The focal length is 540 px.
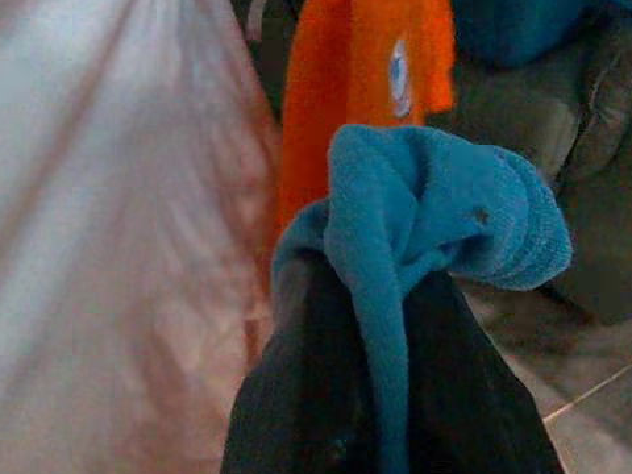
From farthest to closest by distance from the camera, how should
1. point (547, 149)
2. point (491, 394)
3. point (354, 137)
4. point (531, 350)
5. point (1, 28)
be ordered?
point (531, 350), point (547, 149), point (1, 28), point (354, 137), point (491, 394)

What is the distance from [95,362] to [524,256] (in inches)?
6.05

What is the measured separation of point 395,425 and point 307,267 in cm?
2.9

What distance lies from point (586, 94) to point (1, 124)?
65.7 cm

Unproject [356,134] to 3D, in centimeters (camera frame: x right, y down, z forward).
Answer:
(0.6, -1.6, 8.5)

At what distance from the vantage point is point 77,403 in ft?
0.57

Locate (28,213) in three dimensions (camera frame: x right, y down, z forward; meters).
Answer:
(-0.089, -0.007, 0.167)

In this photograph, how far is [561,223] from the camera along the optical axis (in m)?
0.09

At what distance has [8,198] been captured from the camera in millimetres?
160

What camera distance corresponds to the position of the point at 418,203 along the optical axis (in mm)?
83

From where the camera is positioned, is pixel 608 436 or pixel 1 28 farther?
pixel 608 436

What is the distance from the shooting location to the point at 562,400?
0.83 m

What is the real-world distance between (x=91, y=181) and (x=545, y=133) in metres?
0.63

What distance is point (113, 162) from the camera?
219 millimetres

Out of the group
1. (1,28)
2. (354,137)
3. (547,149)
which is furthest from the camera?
(547,149)

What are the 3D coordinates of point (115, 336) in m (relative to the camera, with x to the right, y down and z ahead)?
(-0.075, 0.037, 0.201)

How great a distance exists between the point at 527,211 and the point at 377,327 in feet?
0.12

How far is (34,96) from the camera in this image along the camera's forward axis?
177 millimetres

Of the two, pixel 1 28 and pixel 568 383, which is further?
pixel 568 383

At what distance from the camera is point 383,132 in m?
0.09

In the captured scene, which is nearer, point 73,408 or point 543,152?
point 73,408

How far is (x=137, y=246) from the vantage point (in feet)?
0.75
